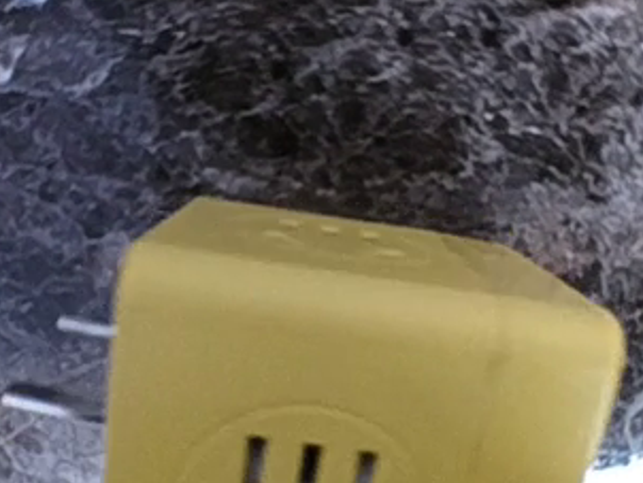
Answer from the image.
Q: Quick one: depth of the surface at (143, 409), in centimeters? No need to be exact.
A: Its depth is about 8 centimeters.
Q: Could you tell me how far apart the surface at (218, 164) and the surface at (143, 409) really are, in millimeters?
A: The distance is about 64 millimeters.
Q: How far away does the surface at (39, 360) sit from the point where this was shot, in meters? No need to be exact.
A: Roughly 0.14 meters from the viewpoint.
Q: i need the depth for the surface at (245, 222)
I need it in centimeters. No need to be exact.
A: 11 centimeters, roughly.
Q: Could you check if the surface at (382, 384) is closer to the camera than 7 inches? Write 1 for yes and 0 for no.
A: 1
